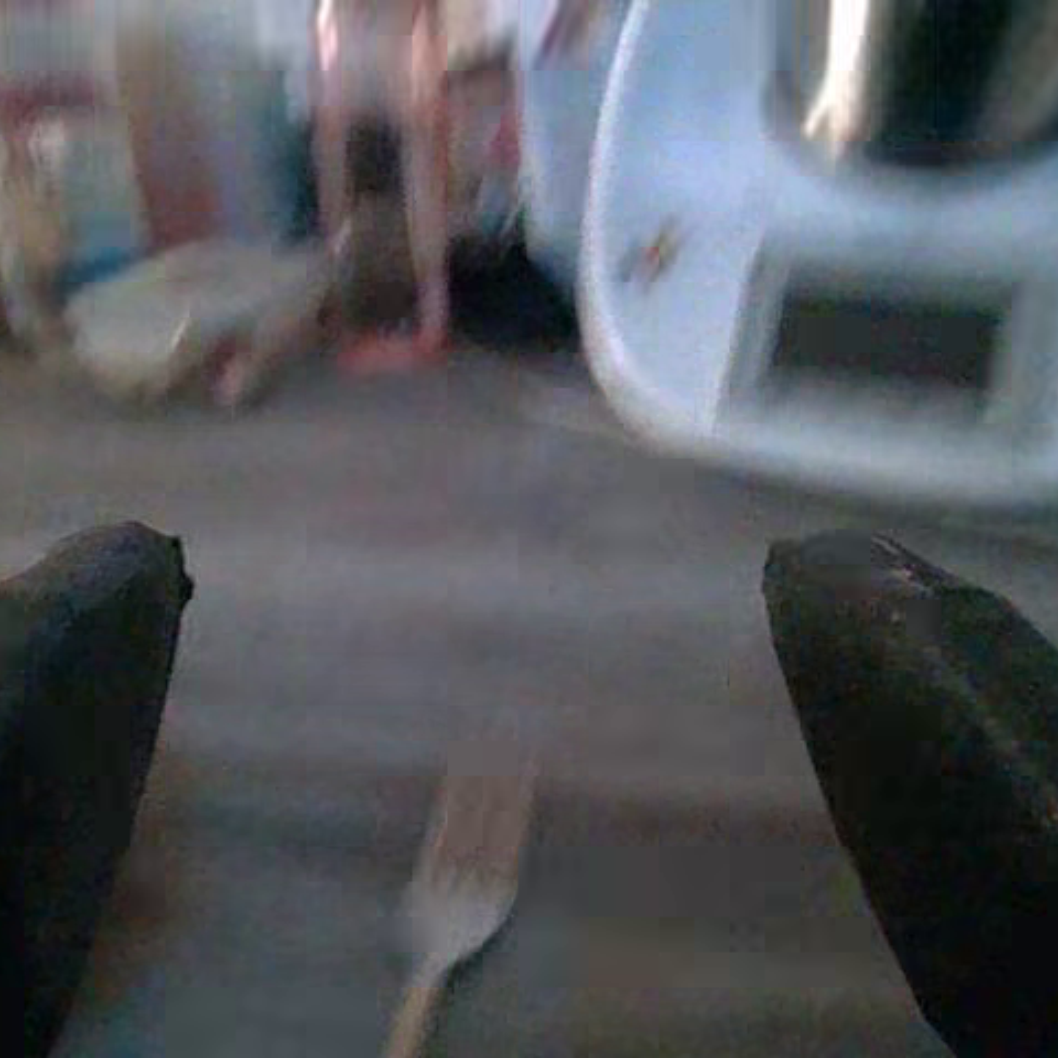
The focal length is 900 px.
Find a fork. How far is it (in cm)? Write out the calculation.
Position in the image: (457, 873)
Edges: (404, 901), (506, 919)
Apparent size = √((506 − 404)² + (919 − 901)²) = 104 px
True size ≈ 2.4 cm
Distance from the camera = focal length × true size / apparent size = 900 × 2.4 / 104 = 20.8 cm
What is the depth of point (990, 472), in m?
0.342
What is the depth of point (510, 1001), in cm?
18.7
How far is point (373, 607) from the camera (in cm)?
31.8
